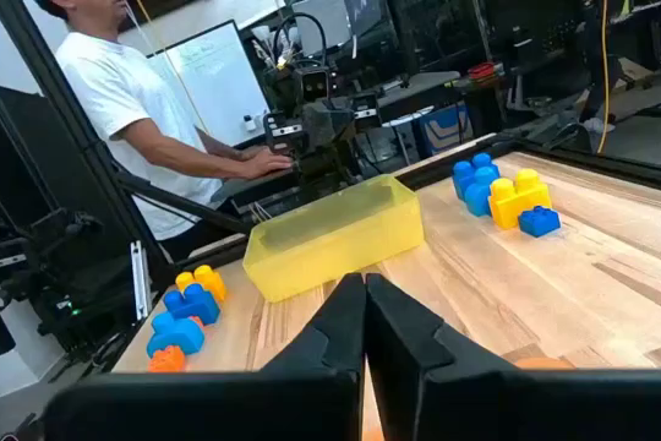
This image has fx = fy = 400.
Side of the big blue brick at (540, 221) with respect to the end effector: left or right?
Right!
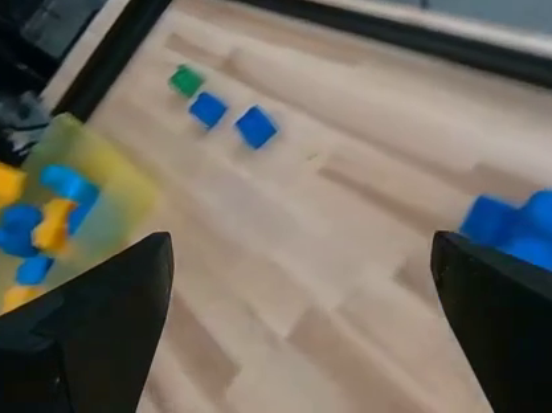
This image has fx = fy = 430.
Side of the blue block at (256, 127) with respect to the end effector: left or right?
Left!
